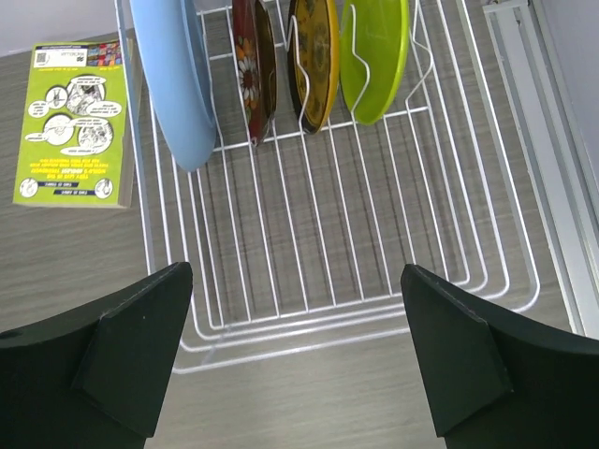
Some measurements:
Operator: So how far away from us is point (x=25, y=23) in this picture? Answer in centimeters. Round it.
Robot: Roughly 42 centimeters
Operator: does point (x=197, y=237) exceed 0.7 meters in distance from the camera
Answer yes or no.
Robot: No
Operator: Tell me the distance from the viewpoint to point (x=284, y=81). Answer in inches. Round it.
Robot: Roughly 17 inches
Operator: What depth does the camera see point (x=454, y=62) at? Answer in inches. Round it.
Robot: Roughly 16 inches
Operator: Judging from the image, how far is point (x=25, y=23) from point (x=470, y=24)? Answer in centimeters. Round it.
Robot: Roughly 51 centimeters
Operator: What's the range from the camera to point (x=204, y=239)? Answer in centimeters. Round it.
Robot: Roughly 42 centimeters
